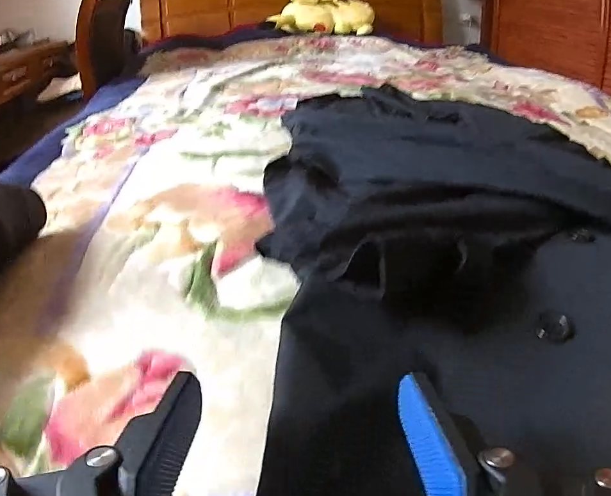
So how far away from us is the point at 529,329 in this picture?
approx. 197 mm
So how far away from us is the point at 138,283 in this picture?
approx. 253 mm
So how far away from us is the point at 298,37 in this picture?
approx. 1410 mm
